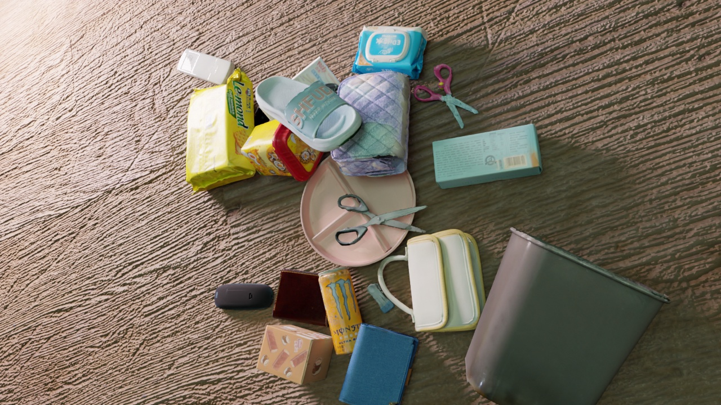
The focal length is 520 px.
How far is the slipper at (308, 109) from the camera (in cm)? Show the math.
Opposite edges: (265, 79), (348, 139)
Actual size across the view ≈ 17.9 cm
Size in pixels = sqrt((348 - 265)^2 + (139 - 79)^2) = 102 px
Depth = focal length * actual size / size in pixels = 520 * 17.9 / 102 = 91.3 cm
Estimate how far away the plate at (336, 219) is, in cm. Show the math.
Opposite edges: (300, 206), (416, 206)
Actual size across the view ≈ 21.6 cm
Size in pixels = 416 - 300 = 116 px
Depth = focal length * actual size / size in pixels = 520 * 21.6 / 116 = 96.8 cm
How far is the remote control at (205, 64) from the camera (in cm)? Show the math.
Opposite edges: (180, 58), (230, 74)
Actual size across the view ≈ 12.1 cm
Size in pixels = sqrt((230 - 180)^2 + (74 - 58)^2) = 52 px
Depth = focal length * actual size / size in pixels = 520 * 12.1 / 52 = 121.0 cm
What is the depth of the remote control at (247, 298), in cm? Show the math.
Opposite edges: (214, 296), (273, 296)
Actual size across the view ≈ 11.7 cm
Size in pixels = 273 - 214 = 59 px
Depth = focal length * actual size / size in pixels = 520 * 11.7 / 59 = 103.1 cm
